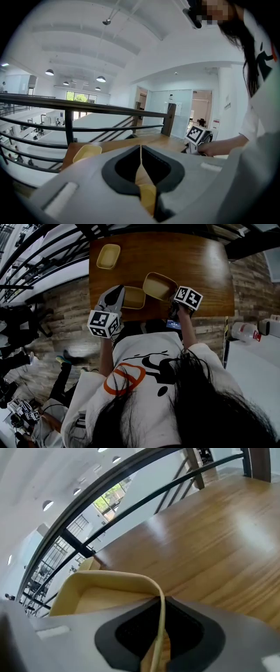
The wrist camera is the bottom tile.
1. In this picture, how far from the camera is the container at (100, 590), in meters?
0.171 m
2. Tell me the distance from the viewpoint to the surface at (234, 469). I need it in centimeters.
143.3 cm
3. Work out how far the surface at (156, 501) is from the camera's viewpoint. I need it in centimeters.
175.6 cm
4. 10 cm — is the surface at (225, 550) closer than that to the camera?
no
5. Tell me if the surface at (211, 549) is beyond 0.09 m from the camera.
yes
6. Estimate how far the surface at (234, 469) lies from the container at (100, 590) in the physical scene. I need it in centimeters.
372.6 cm
